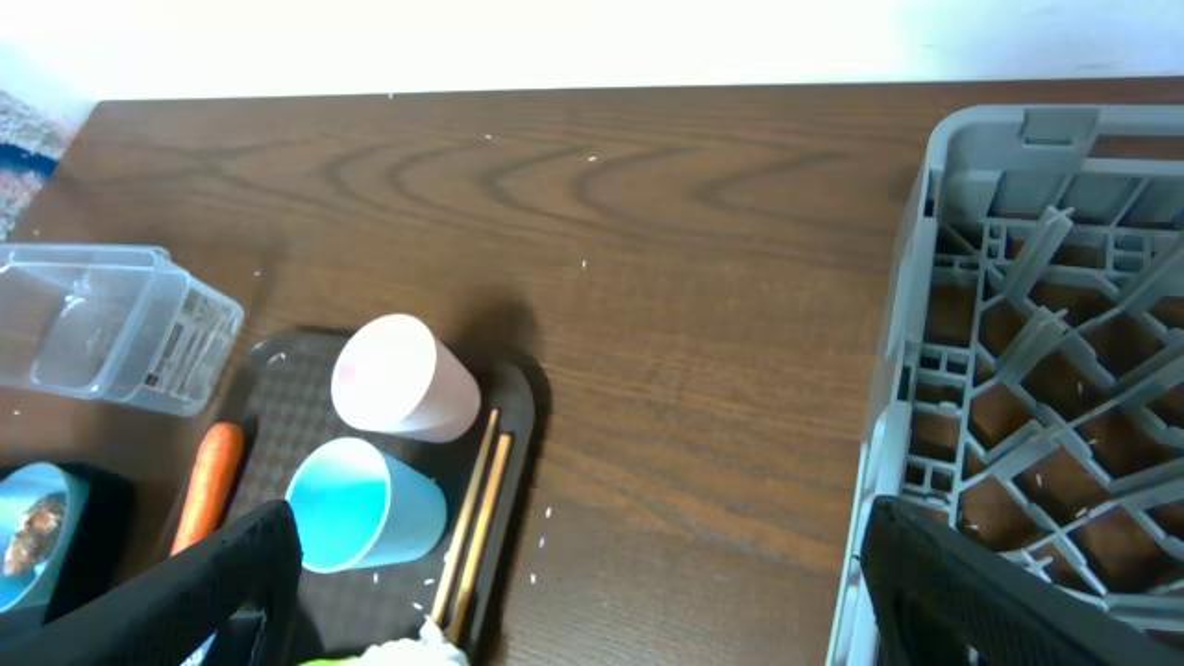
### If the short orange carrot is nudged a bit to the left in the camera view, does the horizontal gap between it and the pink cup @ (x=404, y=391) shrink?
No.

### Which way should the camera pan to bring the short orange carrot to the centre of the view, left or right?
Left.

